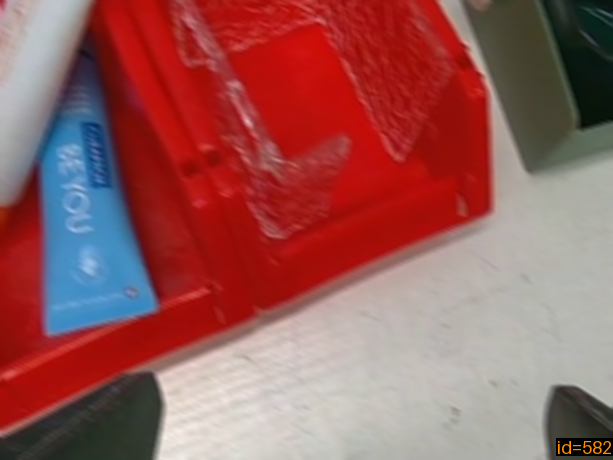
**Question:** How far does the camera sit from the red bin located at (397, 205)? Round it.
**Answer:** about 34 cm

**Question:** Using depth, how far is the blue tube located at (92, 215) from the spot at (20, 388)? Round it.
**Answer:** about 8 cm

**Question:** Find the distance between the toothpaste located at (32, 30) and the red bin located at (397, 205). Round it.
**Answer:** about 16 cm

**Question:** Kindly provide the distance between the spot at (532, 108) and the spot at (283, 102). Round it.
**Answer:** about 12 cm

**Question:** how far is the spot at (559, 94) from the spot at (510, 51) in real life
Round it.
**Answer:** about 5 cm

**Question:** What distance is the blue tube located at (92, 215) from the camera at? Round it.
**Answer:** about 33 cm

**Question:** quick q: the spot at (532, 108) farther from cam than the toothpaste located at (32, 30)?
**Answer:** yes

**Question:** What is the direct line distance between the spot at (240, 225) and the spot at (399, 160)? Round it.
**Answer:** about 11 cm

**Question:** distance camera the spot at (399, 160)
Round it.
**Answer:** about 39 cm

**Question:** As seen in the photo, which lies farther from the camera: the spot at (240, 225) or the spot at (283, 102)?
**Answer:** the spot at (283, 102)

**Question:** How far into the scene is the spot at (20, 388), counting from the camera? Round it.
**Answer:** about 31 cm

